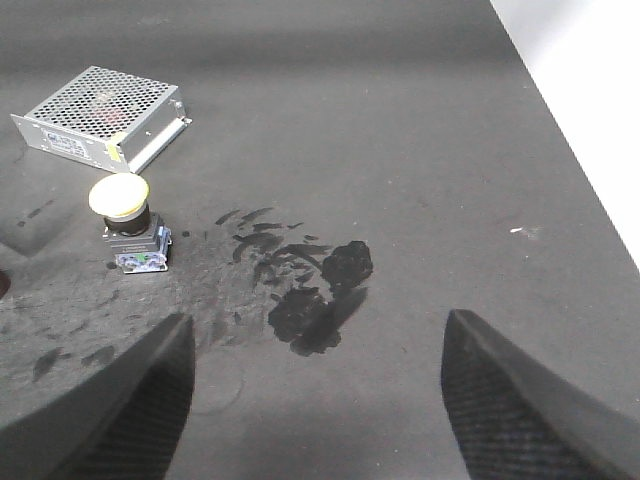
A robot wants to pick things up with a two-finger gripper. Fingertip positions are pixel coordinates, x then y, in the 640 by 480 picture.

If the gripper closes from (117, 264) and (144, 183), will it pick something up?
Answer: Yes

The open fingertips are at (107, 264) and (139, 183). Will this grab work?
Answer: Yes

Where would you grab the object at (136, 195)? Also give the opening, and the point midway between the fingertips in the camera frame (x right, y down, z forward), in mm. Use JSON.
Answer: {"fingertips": [[88, 237], [171, 204]], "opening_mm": 61, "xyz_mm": [-138, -2, 363]}

